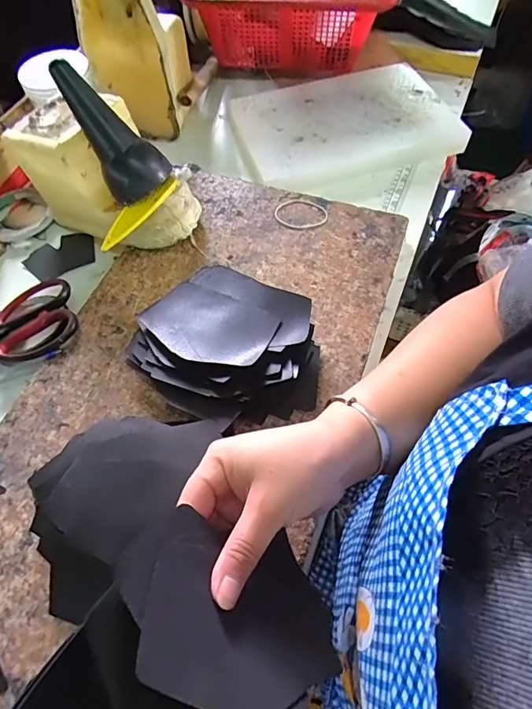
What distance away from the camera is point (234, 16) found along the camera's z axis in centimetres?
59.5

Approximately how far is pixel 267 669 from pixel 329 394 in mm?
230

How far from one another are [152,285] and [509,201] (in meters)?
0.783

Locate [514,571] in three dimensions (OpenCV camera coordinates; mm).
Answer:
(93, 82, 166)

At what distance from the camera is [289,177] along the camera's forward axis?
0.570m

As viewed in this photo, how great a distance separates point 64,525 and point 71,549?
0.060 feet

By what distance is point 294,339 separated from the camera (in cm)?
38.7

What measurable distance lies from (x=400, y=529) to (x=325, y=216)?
15.72 inches

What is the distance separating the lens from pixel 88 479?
325 mm

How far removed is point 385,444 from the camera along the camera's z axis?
286 mm

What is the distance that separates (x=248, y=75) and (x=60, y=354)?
1.812ft

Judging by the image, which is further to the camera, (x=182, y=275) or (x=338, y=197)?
(x=338, y=197)

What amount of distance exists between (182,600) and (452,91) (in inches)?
31.18

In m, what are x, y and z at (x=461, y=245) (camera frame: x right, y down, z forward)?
(0.384, -0.214, 0.866)

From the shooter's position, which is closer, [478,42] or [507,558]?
[507,558]

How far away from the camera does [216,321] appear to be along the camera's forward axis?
39.8 centimetres

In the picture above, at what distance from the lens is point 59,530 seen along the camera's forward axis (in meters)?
0.319

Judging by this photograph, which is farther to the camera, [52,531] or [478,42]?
[478,42]

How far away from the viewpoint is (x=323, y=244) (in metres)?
0.501

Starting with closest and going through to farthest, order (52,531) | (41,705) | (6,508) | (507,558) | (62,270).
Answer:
(507,558)
(41,705)
(52,531)
(6,508)
(62,270)

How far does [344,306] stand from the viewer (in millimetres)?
459

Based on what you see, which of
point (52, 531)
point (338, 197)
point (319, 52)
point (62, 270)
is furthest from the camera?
point (319, 52)

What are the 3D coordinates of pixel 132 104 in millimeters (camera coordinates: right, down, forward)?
(-186, -350, 616)
